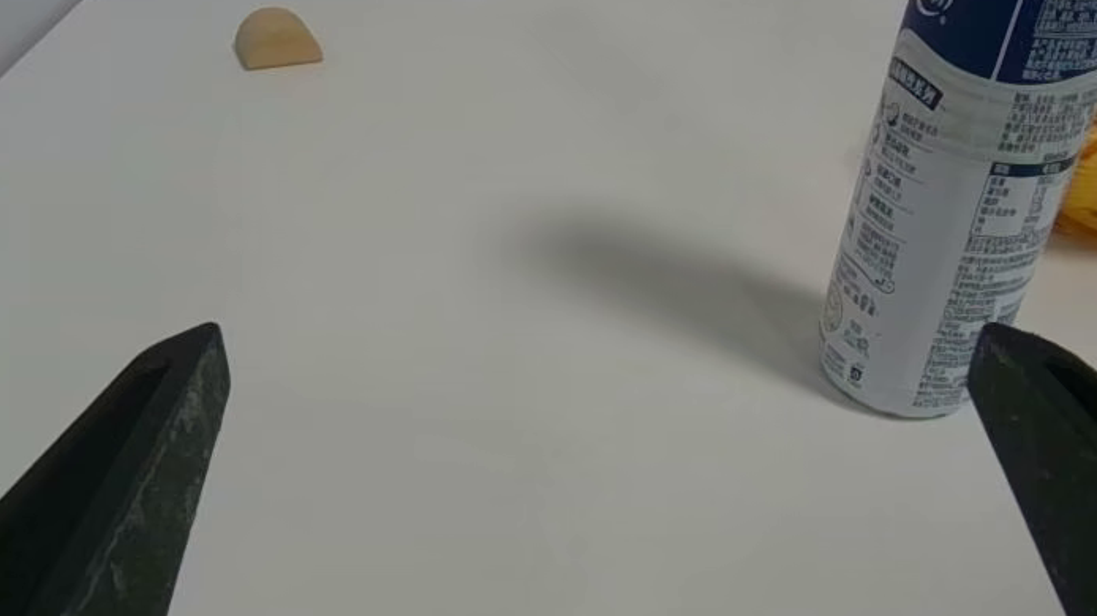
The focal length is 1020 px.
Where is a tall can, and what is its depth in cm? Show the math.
Position in the image: (1006, 116)
Opposite edges: (891, 52), (1090, 125)
Size in pixels = √((1090 - 891)² + (125 - 52)²) = 212 px
Actual size ≈ 4.8 cm
Depth = focal length · actual size / size in pixels = 1020 · 4.8 / 212 = 23.1 cm
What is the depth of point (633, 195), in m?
0.385
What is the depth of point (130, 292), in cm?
32.6
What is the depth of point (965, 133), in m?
0.237
